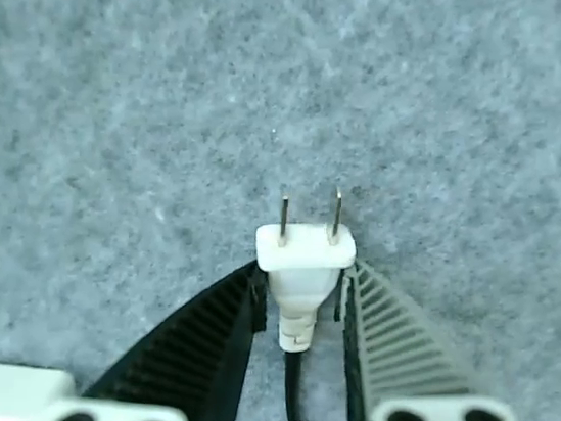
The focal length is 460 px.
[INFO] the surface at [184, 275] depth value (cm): 13
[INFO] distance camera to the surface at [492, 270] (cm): 13
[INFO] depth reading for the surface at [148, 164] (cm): 11
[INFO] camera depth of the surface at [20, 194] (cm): 12
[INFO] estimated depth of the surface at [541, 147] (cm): 11
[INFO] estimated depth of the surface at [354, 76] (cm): 10
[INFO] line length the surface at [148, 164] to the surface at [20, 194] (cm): 3
